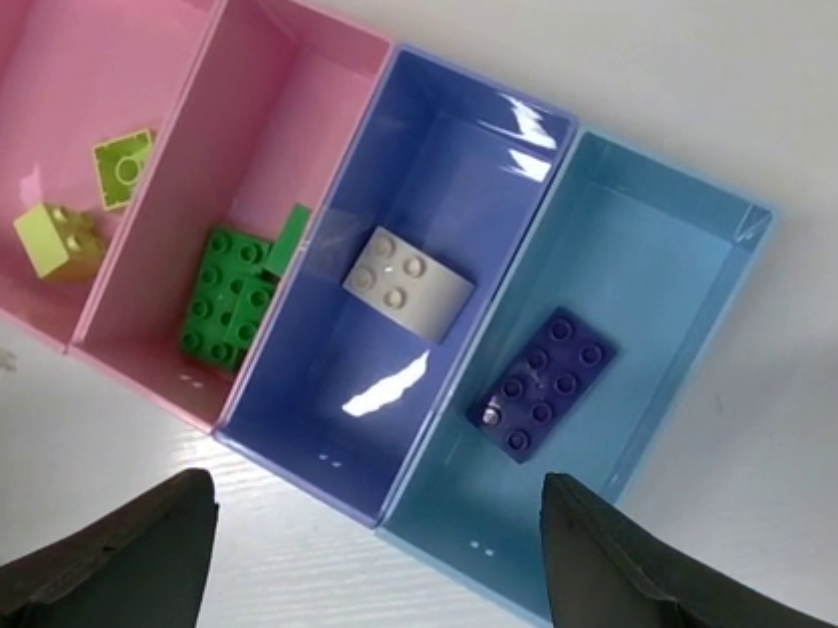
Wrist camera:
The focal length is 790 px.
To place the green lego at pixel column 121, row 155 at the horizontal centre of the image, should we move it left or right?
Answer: Right.
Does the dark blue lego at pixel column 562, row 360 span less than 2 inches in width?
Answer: Yes.
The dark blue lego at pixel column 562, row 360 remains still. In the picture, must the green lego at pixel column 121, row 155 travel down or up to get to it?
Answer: Down.
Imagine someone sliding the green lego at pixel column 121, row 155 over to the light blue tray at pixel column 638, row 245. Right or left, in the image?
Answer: Right.
